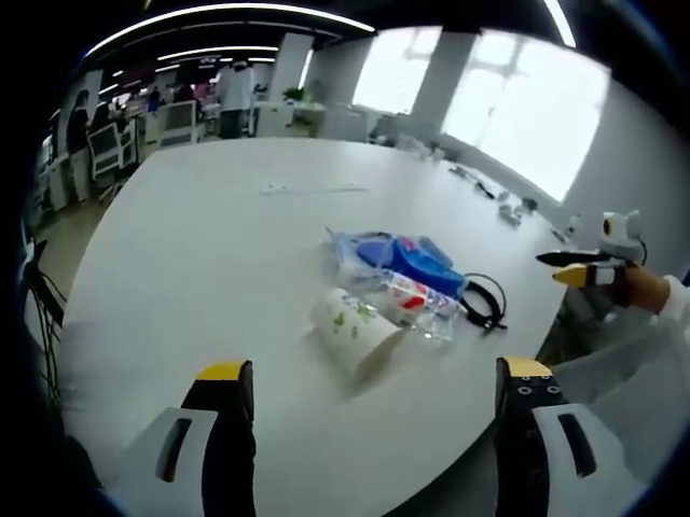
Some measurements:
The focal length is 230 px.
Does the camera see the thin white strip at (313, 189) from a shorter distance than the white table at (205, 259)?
no
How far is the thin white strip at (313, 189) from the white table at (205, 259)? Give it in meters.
0.328 m
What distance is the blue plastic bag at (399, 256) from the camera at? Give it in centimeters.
34.0 cm
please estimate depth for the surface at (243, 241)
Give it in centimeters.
33.0 cm
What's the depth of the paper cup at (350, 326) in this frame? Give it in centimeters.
20.9 cm
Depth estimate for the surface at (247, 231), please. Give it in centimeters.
35.2 cm
